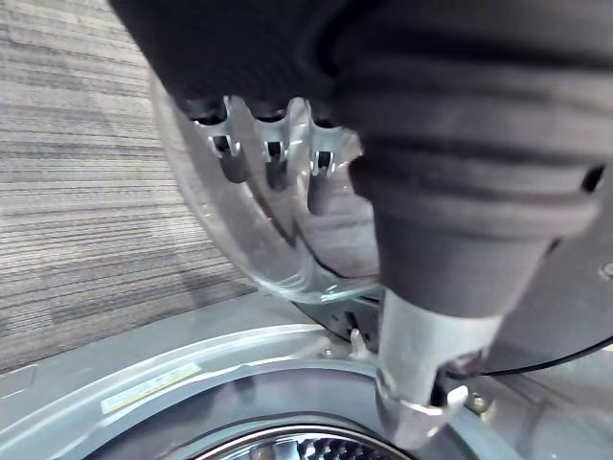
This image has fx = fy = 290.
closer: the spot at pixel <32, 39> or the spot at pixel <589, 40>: the spot at pixel <589, 40>
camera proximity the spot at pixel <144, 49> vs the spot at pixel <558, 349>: the spot at pixel <144, 49>
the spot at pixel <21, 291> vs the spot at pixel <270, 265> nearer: the spot at pixel <270, 265>
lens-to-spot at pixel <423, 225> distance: 5.5 centimeters
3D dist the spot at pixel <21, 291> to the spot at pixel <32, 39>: 37.1 centimeters
